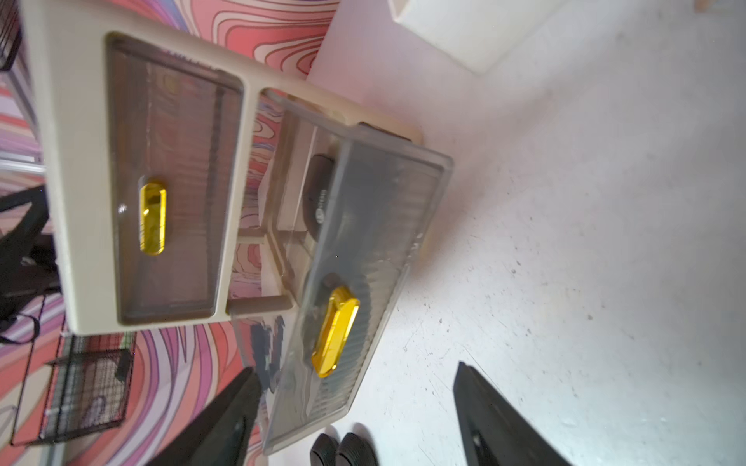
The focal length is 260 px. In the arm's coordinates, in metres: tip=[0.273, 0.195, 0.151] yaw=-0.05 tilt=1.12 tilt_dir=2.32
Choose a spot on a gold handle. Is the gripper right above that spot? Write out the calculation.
Gold handle: at (343, 306)
Where the gripper would land: (539, 343)
Gap right in the image ≈ -0.043 m
Gap up in the image ≈ 0.022 m
Image right, in the arm's axes = (cos(yaw), sin(yaw)) = (cos(-0.05), sin(-0.05)) = (0.999, -0.050)
Image up, in the arm's axes = (-sin(yaw), cos(yaw)) = (0.050, 0.999)
Move = gap right × image right + gap up × image up = -0.043 × (0.999, -0.050) + 0.022 × (0.050, 0.999) = (-0.042, 0.024) m
New position = tip + move = (0.273, 0.195) + (-0.042, 0.024) = (0.231, 0.219) m
Length of the move = √((-0.042)² + 0.024²) = 0.048 m
Lined up (within 0.02 m)? 0.048 ≥ 0.02, so no
